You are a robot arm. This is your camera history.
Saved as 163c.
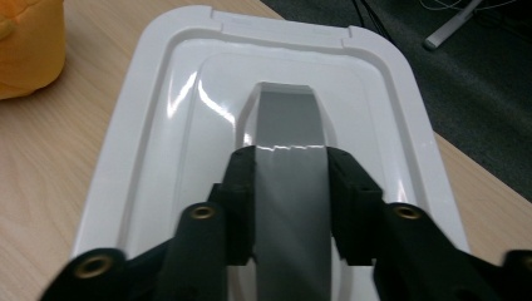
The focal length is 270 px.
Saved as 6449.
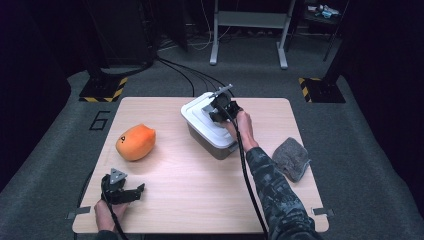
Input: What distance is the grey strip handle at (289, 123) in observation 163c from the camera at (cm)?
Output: Along the camera's viewing axis, the grey strip handle at (289, 123) in observation 163c is 10.6 centimeters out.
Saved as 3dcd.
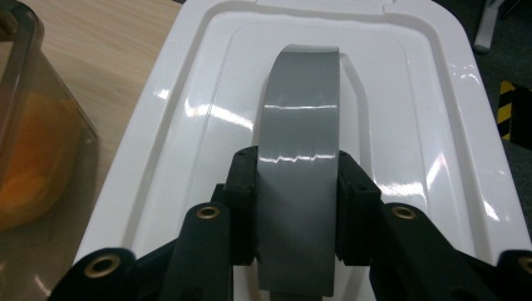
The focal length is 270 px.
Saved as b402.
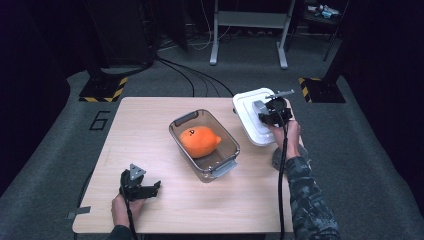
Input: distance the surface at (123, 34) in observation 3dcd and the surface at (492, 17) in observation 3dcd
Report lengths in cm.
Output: The surface at (123, 34) in observation 3dcd and the surface at (492, 17) in observation 3dcd are 180.9 centimeters apart.
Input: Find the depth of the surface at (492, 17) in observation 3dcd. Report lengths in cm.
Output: The surface at (492, 17) in observation 3dcd appears at a camera distance of 141.2 centimeters.
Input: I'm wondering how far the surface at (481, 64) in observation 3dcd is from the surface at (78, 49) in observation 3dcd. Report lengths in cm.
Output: The vector from the surface at (78, 49) in observation 3dcd to the surface at (481, 64) in observation 3dcd has a length of 159.5 centimeters.
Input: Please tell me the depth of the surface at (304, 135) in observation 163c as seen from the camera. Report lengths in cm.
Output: Along the camera's viewing axis, the surface at (304, 135) in observation 163c is 9.8 centimeters out.
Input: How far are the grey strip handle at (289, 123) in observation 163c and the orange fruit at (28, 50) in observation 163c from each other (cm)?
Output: The grey strip handle at (289, 123) in observation 163c and the orange fruit at (28, 50) in observation 163c sit about 23.5 centimeters from each other.
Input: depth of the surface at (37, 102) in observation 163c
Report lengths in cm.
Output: The image puts the surface at (37, 102) in observation 163c at a depth of 26.8 centimeters.
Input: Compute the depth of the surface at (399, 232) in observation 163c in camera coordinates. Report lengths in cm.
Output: The camera depth at the surface at (399, 232) in observation 163c is 6.3 centimeters.
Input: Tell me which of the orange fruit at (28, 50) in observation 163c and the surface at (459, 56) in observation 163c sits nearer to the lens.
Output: Between the orange fruit at (28, 50) in observation 163c and the surface at (459, 56) in observation 163c, the one that comes first in depth is the orange fruit at (28, 50) in observation 163c.
